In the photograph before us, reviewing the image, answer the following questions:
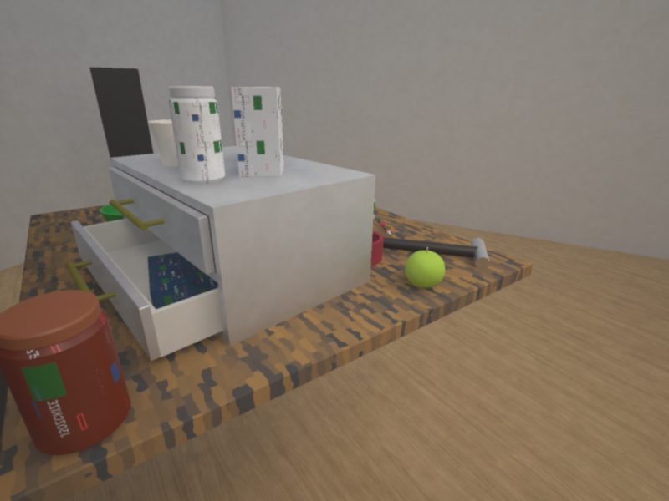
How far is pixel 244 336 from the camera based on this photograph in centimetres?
53.0

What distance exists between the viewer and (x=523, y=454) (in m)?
1.37

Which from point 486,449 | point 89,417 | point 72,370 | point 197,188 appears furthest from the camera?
point 486,449

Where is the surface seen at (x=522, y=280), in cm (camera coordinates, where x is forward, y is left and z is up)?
(262.4, -132.9, -21.6)

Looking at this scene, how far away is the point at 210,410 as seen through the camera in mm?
414

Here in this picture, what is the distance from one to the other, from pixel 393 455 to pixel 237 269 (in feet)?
3.89

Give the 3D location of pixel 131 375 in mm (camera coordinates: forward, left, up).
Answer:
(462, 253, -156)

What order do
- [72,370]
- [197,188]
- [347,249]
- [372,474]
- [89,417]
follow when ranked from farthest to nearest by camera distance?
[372,474] > [347,249] > [197,188] > [89,417] > [72,370]

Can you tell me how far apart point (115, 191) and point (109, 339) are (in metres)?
0.47

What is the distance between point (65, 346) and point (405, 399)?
150.1cm

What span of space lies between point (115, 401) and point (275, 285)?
0.24 metres

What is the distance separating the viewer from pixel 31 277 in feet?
2.29

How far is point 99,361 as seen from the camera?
0.35 meters

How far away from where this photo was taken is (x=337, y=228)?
593 millimetres

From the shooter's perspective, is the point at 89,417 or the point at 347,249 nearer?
the point at 89,417

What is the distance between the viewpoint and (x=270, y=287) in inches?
21.08

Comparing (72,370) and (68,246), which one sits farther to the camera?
(68,246)

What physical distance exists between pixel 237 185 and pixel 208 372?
0.854ft

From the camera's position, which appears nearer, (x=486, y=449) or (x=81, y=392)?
(x=81, y=392)

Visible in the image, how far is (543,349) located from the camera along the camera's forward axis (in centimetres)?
192.7

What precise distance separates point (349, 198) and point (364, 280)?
168 mm

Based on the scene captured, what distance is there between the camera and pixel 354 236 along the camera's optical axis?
628 mm

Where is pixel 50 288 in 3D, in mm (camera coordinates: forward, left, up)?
(660, 505, -68)
